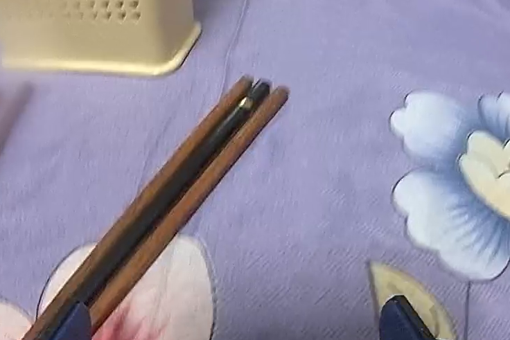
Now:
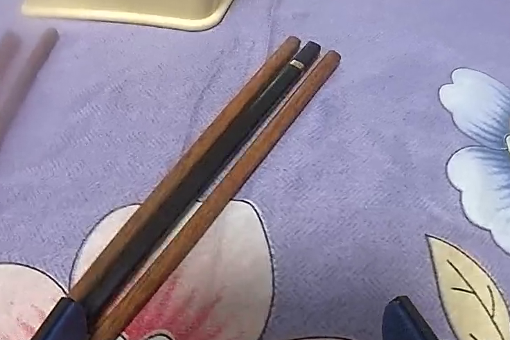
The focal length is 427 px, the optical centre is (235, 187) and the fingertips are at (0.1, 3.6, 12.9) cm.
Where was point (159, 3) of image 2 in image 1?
[121, 53]
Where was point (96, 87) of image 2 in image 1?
[64, 136]
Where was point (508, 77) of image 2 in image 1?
[467, 95]
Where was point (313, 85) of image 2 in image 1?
[259, 122]
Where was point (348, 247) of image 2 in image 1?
[287, 277]
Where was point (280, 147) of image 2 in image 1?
[226, 183]
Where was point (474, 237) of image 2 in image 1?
[418, 260]
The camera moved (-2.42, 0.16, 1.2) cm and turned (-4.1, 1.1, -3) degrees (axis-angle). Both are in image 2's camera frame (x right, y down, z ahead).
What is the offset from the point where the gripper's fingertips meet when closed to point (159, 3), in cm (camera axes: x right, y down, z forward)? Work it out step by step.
In image 1: (121, 53)
Lens distortion: large, but it mostly cancels out here
Without the rotation = (121, 53) rotated by (4.1, -1.1, 3) degrees = (117, 12)
Shift in x = 117 - 159 = -42 px
Pixels from centre = 117 - 235 = -118 px
Depth = (focal length * move right - pixels from centre * move ahead) / shift = (427 * (-2.42) - (-118) * 1.2) / (-42) = (-1033.34 - (-141.6)) / (-42) = -891.74 / (-42) = 21.2 cm
Right of the camera ~ -4.1 cm
Down from the camera ~ -9.8 cm
From the fingertips = (right, down, depth) - fingertips = (-4.1, -9.8, 21.2) - (0.1, 3.6, 12.9) = (-4.2, -13.4, 8.3) cm
Between the fingers? no
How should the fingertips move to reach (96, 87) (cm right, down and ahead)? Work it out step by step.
In image 1: (64, 136)
Lens distortion: too large to triangulate
Depth by eye ~ 18.6 cm
Right of the camera ~ -6.4 cm
Down from the camera ~ -4.6 cm
From the fingertips = (right, down, depth) - fingertips = (-6.4, -4.6, 18.6) - (0.1, 3.6, 12.9) = (-6.5, -8.2, 5.7) cm
Between the fingers? no
